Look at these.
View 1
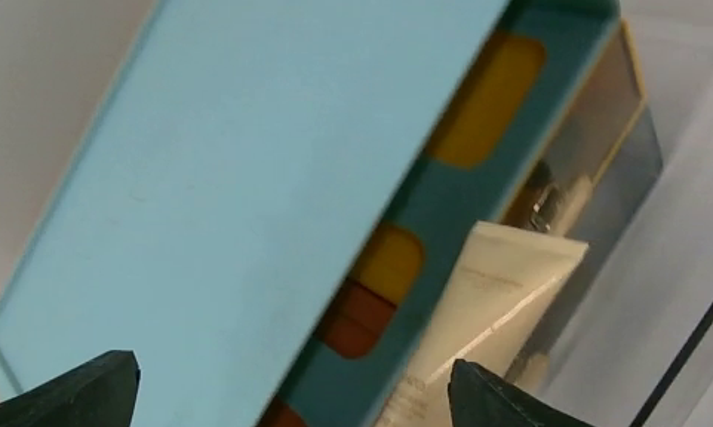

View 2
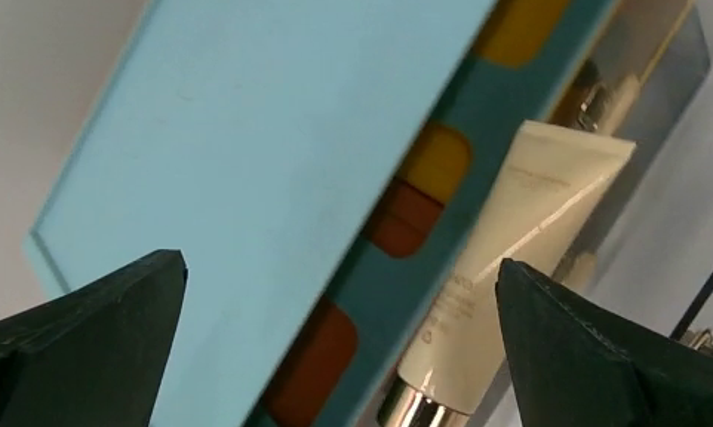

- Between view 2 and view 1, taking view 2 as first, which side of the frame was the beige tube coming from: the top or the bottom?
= the top
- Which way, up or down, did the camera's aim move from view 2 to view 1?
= up
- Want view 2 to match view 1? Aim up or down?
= up
